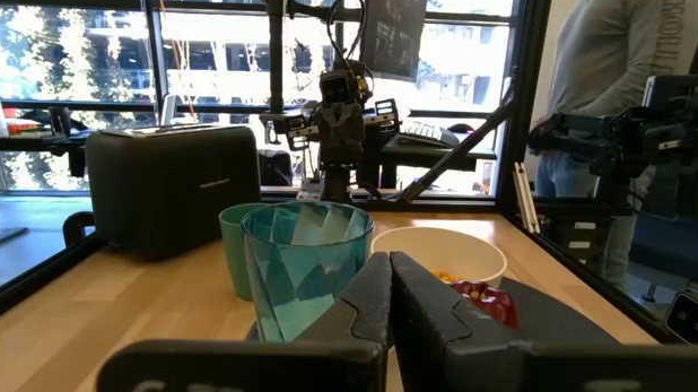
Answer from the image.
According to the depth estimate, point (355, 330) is 0.06 meters from the camera.
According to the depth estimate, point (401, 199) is 0.77 meters from the camera.
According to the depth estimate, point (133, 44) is 3.41 meters from the camera.
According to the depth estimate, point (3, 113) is 2.04 meters from the camera.
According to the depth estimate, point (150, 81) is 3.49 meters from the camera.
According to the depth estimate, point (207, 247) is 0.58 meters from the camera.
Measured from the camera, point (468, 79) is 3.55 meters away.
